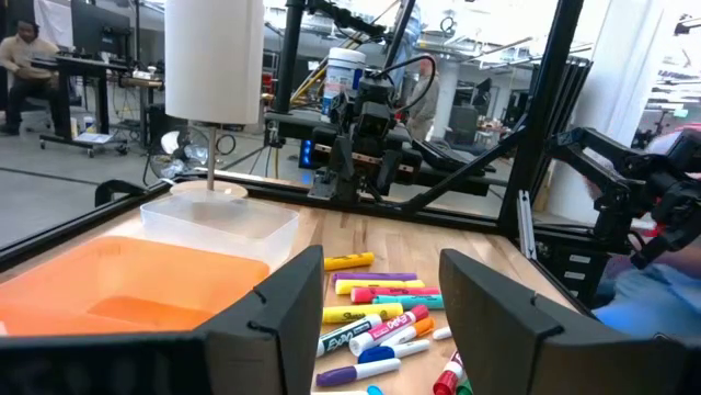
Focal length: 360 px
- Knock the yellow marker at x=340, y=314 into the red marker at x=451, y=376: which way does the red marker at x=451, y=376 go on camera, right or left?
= right
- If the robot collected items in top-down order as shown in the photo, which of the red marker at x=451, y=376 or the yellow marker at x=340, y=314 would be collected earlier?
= the yellow marker
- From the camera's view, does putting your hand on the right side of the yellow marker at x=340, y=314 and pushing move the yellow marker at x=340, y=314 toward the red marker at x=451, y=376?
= no
